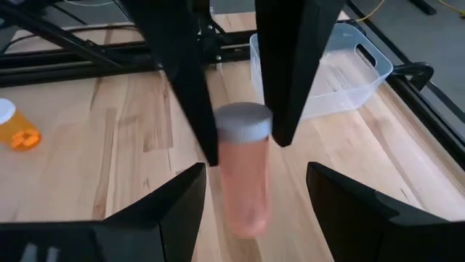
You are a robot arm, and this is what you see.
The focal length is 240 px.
(1) From the camera's view, which way should the white cap near 7,105 not be slid if it is meant to get closer to the bottle near 244,119 sideways: left or right?
A: left B: right
Solution: A
(2) During a left-to-right gripper sweep in the camera's view, is the white cap near 7,105 reached after or before the gripper's present spot?
A: after B: before
Solution: B
(3) If the bottle near 244,119 is ranked as less distant from the camera than the white cap near 7,105, is that ranking wrong or correct?
A: wrong B: correct
Solution: B
